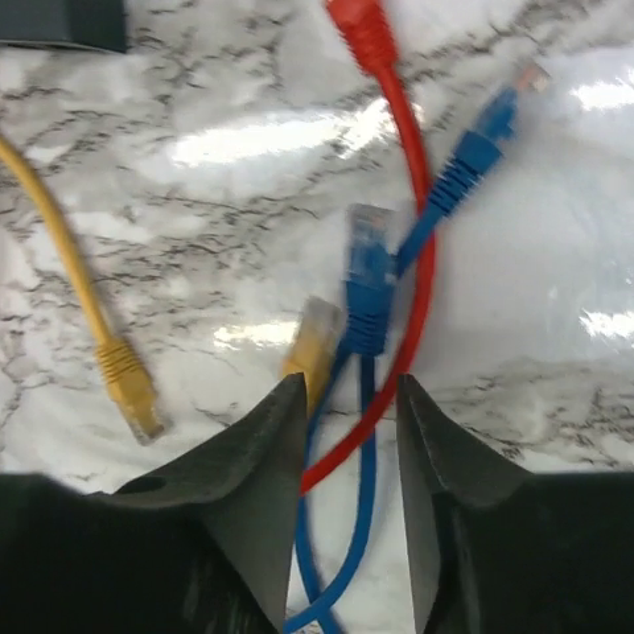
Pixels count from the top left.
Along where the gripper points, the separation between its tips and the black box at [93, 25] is eight centimetres.
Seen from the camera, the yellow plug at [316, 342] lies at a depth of seventeen centimetres.
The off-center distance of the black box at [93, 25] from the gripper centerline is eight centimetres left.
